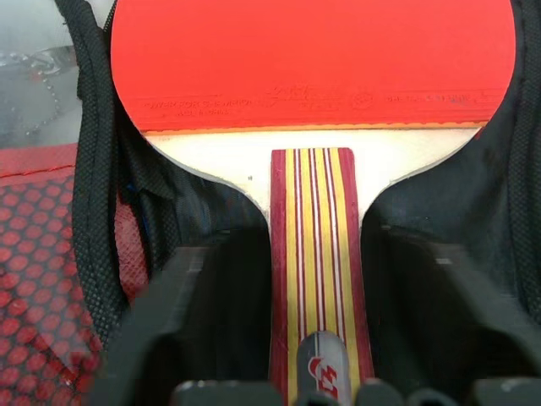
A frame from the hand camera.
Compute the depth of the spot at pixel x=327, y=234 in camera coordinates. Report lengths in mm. approx. 93 mm
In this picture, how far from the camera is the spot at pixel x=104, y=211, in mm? approx. 96 mm
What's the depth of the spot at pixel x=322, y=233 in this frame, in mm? approx. 93 mm
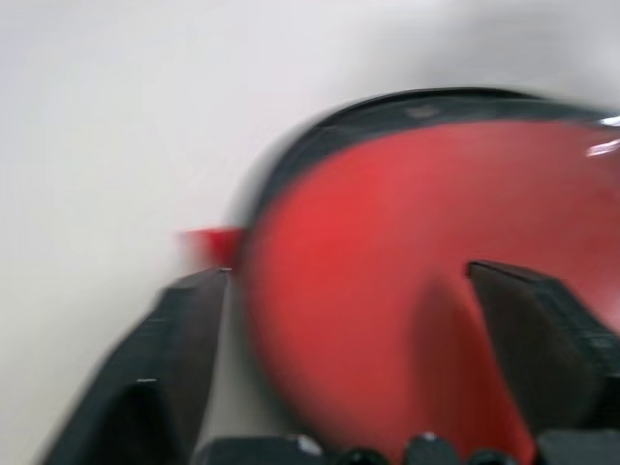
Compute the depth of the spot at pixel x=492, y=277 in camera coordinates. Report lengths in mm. approx. 91 mm
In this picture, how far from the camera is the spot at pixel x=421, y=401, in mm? approx. 92 mm
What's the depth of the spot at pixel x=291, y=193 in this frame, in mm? approx. 132 mm
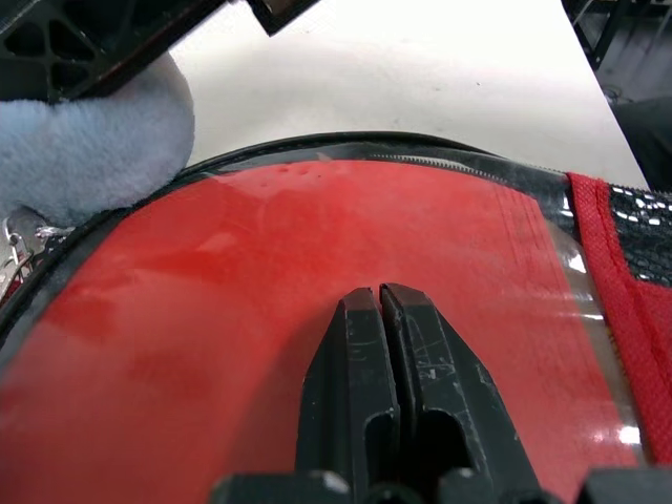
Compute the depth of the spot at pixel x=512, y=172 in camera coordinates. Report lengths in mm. approx. 133 mm
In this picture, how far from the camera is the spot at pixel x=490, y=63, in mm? approx. 244 mm
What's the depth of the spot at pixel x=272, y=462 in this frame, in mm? approx. 85 mm
